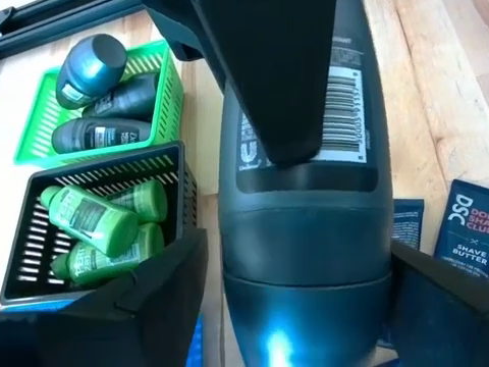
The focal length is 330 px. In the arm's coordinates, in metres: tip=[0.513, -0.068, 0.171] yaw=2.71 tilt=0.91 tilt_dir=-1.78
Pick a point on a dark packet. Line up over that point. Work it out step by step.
Dark packet: at (475, 223)
Where the gripper would land: (285, 244)
Offset right in the picture: about 0.102 m
Offset up in the picture: about 0.048 m
Picture right, in the arm's axes = (cos(yaw), sin(yaw)) = (cos(2.71), sin(2.71)) = (-0.908, 0.418)
Picture up, in the arm's axes = (-sin(yaw), cos(yaw)) = (-0.418, -0.908)
Move = offset right * picture right + offset up * picture up = 0.102 * (-0.908, 0.418) + 0.048 * (-0.418, -0.908) = (-0.113, -0.001) m
New position = tip + move = (0.513, -0.068) + (-0.113, -0.001) = (0.400, -0.069) m
Length of the move = sqrt((-0.113)^2 + (-0.001)^2) = 0.113 m
Lined up before the move (within 0.02 m)? 0.113 >= 0.02, so no
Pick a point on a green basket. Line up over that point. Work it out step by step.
Green basket: at (28, 143)
Where the gripper would land: (285, 244)
Offset right in the picture: about -0.259 m
Offset up in the picture: about 0.156 m
Picture right, in the arm's axes = (cos(yaw), sin(yaw)) = (cos(2.71), sin(2.71)) = (-0.908, 0.418)
Picture up, in the arm's axes = (-sin(yaw), cos(yaw)) = (-0.418, -0.908)
Move = offset right * picture right + offset up * picture up = -0.259 * (-0.908, 0.418) + 0.156 * (-0.418, -0.908) = (0.170, -0.250) m
New position = tip + move = (0.513, -0.068) + (0.170, -0.250) = (0.683, -0.318) m
Length of the move = sqrt(0.170^2 + (-0.250)^2) = 0.302 m
Lined up before the move (within 0.02 m)? 0.302 >= 0.02, so no
